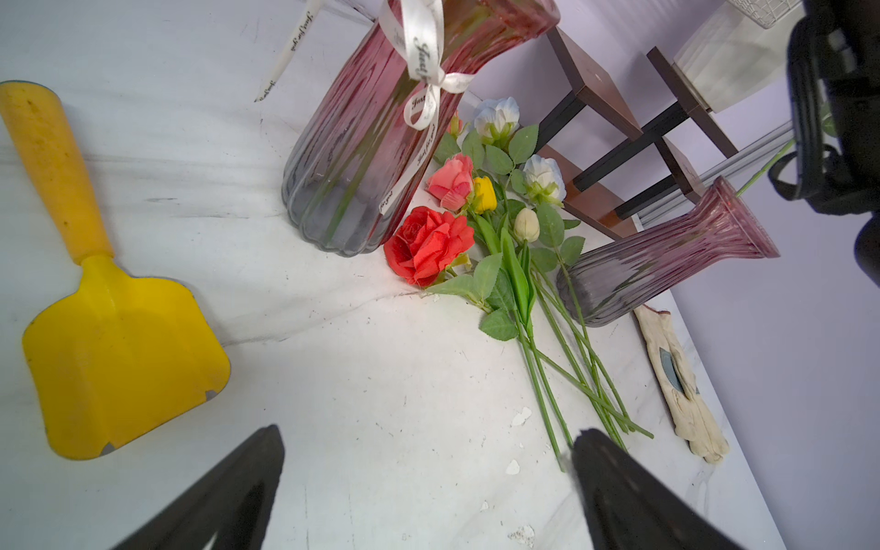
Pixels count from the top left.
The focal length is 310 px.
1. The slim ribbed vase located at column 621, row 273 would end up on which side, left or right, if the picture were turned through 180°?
left
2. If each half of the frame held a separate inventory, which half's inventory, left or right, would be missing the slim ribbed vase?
left
